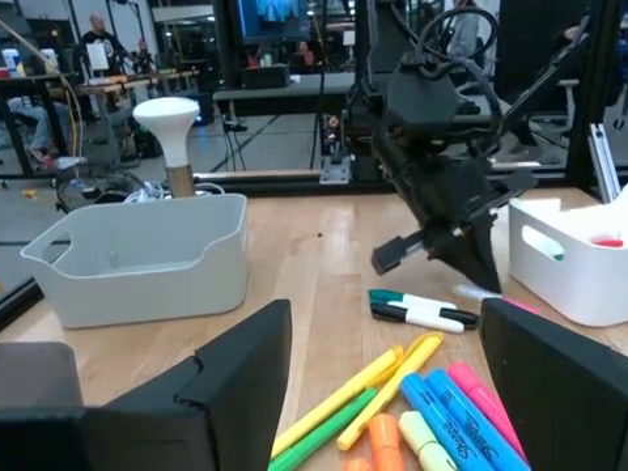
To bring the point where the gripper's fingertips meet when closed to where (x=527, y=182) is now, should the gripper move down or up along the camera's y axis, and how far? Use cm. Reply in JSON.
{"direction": "up", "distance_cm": 7.3}

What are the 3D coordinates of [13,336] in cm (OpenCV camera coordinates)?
(-28.6, 9.7, 42.0)

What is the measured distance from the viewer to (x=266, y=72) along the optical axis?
113.6 cm

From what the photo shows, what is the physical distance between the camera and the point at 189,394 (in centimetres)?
6.2

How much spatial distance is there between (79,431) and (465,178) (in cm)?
38.4

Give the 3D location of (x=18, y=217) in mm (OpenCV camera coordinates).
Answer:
(-2061, -123, 3095)

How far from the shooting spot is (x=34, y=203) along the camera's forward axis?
11.149 ft

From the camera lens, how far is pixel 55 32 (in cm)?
353.0

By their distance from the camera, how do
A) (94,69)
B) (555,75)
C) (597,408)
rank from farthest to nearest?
(94,69) > (555,75) > (597,408)

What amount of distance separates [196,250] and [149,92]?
362.5 centimetres

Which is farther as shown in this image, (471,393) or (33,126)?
(33,126)

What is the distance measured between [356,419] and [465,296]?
195 mm

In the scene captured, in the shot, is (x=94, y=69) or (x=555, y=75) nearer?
(x=555, y=75)

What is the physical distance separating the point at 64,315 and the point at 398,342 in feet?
1.04

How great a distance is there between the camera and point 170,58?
4203mm

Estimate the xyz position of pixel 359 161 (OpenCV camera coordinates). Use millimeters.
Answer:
(80, -129, 739)

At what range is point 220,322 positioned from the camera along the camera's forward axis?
0.42 m

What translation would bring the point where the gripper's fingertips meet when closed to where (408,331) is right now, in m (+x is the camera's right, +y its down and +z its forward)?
(0.068, 0.067, 0.270)

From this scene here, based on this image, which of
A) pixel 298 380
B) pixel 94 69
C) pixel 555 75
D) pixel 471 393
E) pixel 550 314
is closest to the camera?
pixel 471 393

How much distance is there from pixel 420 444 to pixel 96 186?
339.2 cm

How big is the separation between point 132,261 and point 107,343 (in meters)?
0.16

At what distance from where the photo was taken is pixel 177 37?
4162 millimetres

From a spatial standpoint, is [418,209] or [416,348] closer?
[416,348]

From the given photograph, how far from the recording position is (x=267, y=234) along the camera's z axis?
61.3 centimetres

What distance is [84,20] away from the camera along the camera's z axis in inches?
154.72

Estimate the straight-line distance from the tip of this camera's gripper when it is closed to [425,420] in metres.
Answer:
0.20

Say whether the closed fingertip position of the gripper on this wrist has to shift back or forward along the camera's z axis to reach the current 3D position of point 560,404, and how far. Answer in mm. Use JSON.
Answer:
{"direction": "back", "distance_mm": 39}
